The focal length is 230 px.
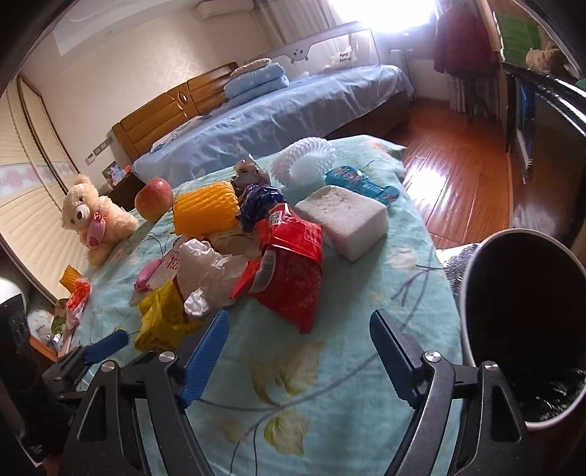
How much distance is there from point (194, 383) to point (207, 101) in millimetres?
2916

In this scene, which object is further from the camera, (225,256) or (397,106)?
(397,106)

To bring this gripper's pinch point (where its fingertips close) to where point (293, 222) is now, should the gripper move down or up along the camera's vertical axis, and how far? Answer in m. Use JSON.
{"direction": "up", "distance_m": 0.057}

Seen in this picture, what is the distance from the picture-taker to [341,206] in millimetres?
185

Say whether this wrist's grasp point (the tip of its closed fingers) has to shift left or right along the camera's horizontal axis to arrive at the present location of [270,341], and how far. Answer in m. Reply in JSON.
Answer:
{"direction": "left", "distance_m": 0.021}

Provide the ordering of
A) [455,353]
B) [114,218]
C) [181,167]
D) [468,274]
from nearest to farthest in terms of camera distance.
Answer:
[455,353] → [468,274] → [114,218] → [181,167]

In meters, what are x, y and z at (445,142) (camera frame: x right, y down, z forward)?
(0.991, -0.733, 1.143)

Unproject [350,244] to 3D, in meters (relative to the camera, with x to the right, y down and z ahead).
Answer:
(0.040, -0.006, 0.166)

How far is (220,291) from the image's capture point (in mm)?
179

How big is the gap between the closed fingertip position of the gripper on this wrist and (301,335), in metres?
0.032

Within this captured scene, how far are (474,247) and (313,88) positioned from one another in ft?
2.936

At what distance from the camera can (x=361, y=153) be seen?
0.296 metres

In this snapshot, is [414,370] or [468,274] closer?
[414,370]

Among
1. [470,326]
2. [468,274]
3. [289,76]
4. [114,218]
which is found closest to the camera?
[470,326]

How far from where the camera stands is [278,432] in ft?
0.347

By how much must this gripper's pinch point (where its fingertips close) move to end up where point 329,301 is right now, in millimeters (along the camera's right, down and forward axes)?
(23, 0, 33)

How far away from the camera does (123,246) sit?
40.1 cm

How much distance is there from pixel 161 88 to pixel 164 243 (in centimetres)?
264.4

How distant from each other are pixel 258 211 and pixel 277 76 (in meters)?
1.845

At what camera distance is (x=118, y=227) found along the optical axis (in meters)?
0.410

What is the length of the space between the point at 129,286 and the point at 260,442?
0.309 meters

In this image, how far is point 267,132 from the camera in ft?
2.274

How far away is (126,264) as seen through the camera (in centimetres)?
33.8

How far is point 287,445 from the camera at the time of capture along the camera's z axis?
0.098m

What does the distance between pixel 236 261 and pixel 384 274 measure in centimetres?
11.8

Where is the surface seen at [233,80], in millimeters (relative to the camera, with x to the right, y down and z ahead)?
(-527, -1411, 1404)

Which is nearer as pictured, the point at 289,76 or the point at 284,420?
the point at 284,420
